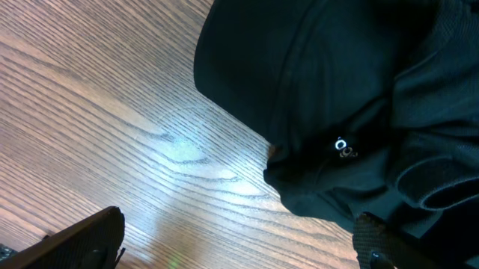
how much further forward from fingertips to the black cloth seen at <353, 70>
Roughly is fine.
8 centimetres
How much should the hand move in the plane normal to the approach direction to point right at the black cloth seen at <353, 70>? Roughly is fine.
right 7 centimetres, up 4 centimetres
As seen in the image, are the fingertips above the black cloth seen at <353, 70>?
no
